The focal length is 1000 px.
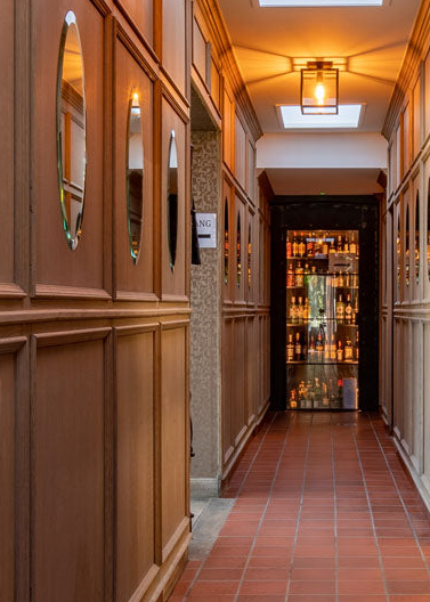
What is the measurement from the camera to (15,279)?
237 cm

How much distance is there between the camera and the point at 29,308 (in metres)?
2.44

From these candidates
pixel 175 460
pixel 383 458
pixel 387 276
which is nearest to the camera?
pixel 175 460

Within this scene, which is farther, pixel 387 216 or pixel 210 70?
pixel 387 216

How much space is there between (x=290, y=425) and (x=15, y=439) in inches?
367

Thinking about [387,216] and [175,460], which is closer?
[175,460]

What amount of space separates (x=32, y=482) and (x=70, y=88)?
1.11m

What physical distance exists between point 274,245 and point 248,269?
12.1 ft

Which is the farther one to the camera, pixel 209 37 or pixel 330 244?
pixel 330 244

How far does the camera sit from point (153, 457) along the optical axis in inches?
168

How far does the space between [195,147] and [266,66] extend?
53.0 inches

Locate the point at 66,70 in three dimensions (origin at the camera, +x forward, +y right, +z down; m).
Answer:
(2.83, -0.41, -0.65)

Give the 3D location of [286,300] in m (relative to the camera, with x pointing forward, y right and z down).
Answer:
(13.42, 0.97, -0.01)

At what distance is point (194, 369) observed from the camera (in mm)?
7024

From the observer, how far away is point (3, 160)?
2.29 metres

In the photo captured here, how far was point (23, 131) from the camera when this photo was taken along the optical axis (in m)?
2.41

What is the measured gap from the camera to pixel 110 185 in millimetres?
3359

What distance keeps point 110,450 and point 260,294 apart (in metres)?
8.21

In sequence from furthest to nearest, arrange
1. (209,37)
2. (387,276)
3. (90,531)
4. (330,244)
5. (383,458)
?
1. (330,244)
2. (387,276)
3. (383,458)
4. (209,37)
5. (90,531)

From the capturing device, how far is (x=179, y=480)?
504 centimetres

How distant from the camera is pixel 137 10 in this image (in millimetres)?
3906

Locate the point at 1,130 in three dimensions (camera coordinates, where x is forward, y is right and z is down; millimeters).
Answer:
(2278, -473, -381)

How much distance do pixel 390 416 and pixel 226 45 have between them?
4.81 metres
